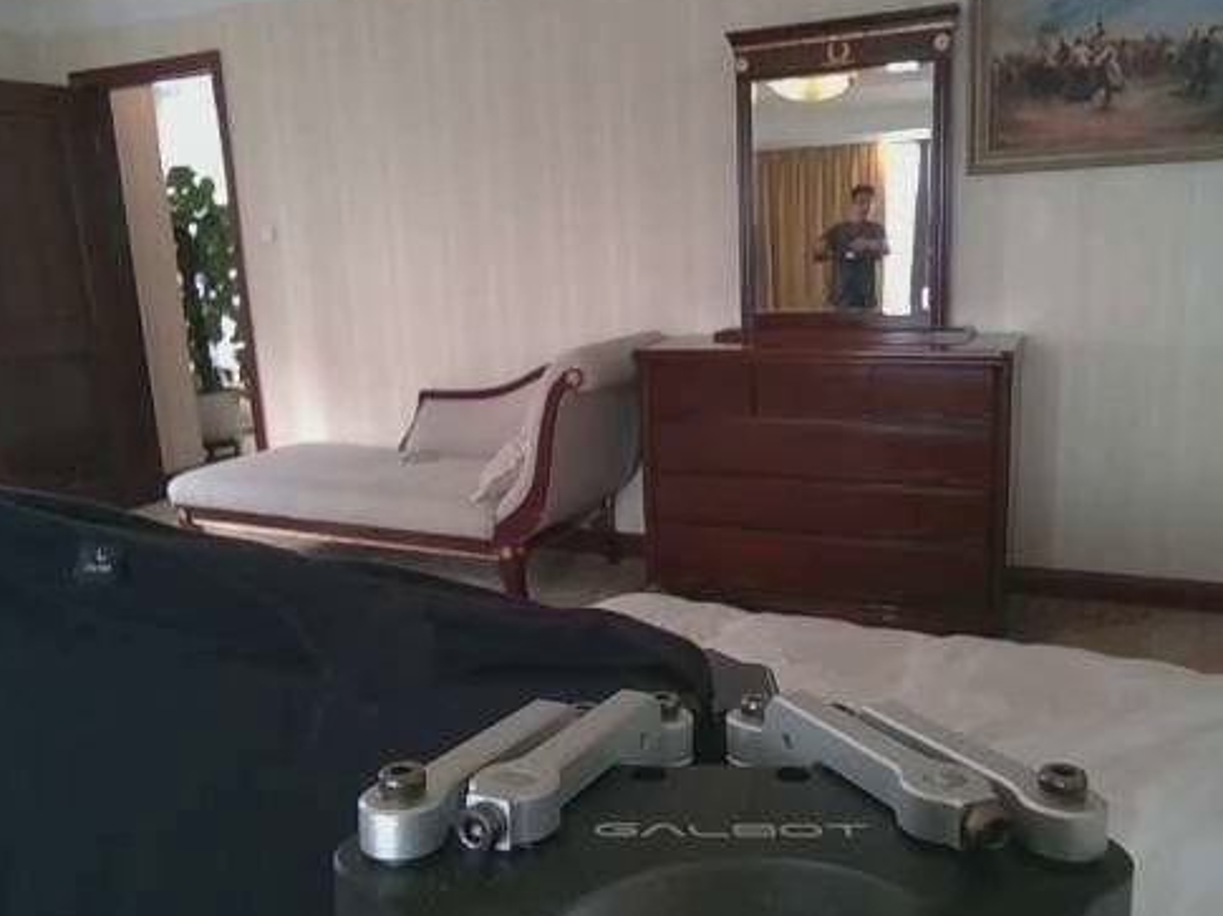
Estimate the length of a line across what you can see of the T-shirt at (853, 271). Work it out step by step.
Actual size ≈ 28.5 cm
Edge pixels: (853, 220), (853, 306)
Size in pixels = 306 − 220 = 86 px
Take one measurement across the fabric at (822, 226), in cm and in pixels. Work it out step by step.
Actual size ≈ 53.6 cm
Edge pixels: (818, 146), (827, 307)
Size in pixels = √((827 − 818)² + (307 − 146)²) = 161 px
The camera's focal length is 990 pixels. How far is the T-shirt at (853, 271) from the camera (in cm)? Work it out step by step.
Distance = focal length × actual size ÷ size in pixels = 990 × 28.5 ÷ 86 = 328.1 cm
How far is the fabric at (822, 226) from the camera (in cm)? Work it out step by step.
Distance = focal length × actual size ÷ size in pixels = 990 × 53.6 ÷ 161 = 329.6 cm
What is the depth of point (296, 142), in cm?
415.9
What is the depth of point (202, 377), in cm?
566.8
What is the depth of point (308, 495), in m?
3.568
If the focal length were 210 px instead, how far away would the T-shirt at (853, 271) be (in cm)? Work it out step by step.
Distance = focal length × actual size ÷ size in pixels = 210 × 28.5 ÷ 86 = 69.6 cm
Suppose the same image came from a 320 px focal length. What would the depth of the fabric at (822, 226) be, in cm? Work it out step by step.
Distance = focal length × actual size ÷ size in pixels = 320 × 53.6 ÷ 161 = 106.5 cm
